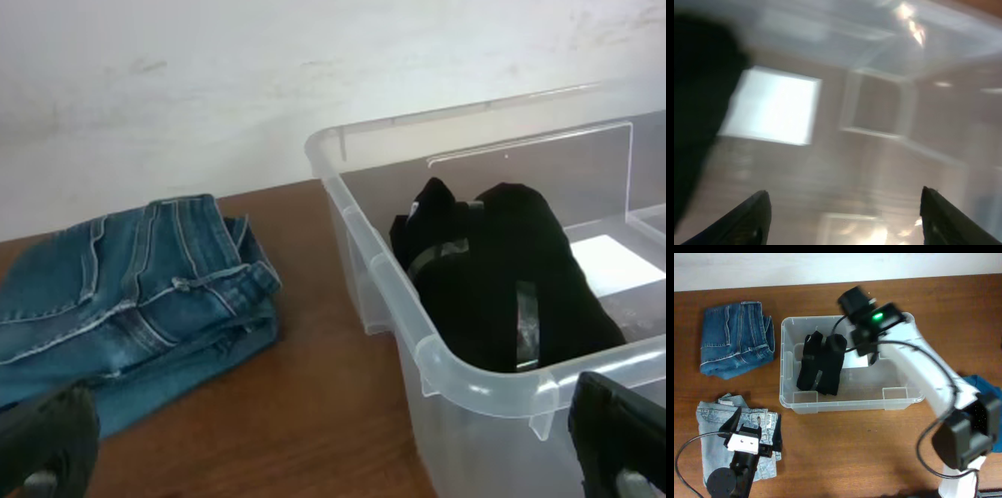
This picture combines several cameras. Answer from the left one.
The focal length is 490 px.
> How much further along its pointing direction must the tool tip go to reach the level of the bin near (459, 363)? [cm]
Something like 5.4 cm.
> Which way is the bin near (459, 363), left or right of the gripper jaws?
The answer is right.
